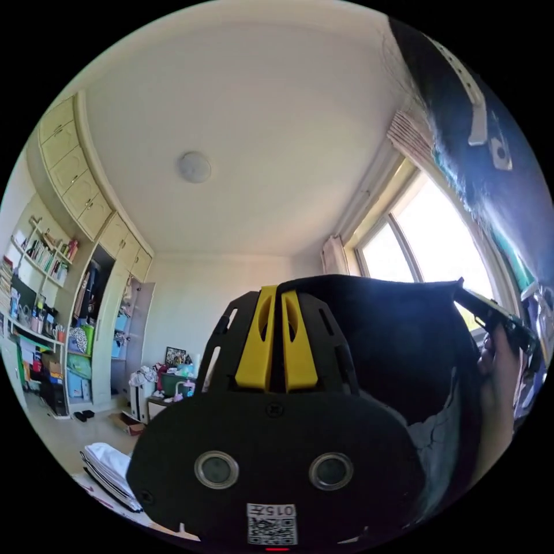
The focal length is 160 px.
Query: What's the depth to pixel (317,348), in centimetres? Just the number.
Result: 7.3
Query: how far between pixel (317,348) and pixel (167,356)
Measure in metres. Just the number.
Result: 2.706
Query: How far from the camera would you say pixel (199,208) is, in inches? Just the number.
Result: 73.7
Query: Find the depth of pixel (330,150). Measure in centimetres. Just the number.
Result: 126.4
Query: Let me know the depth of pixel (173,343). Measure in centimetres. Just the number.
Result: 202.8
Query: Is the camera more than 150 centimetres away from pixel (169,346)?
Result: yes
